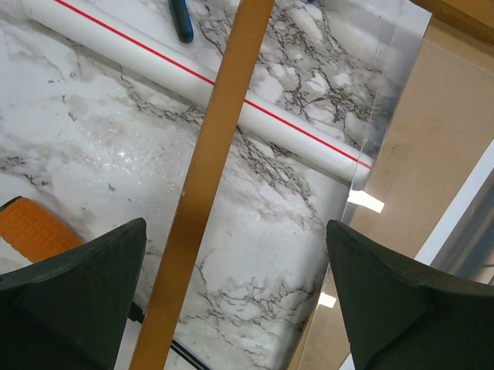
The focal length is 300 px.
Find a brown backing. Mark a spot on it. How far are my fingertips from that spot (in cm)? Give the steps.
Where the fingertips would meet: pixel (235, 227), depth ≈ 14.9 cm
Brown backing: pixel (214, 138), depth ≈ 18.5 cm
Forward = object depth - fingertip depth = 18.5 - 14.9 = 3.6 cm
Right of the fingertips ≈ -1.4 cm
Down from the fingertips ≈ -5.0 cm
Straight-line distance = sqrt(forward^2 + right^2 + down^2) = sqrt(3.6^2 + (-1.4)^2 + (-5.0)^2) = 6.3 cm
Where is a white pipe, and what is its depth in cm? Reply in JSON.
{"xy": [85, 23], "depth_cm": 18.1}
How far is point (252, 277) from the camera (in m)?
0.233
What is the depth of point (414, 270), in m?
0.085
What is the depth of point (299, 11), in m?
0.250
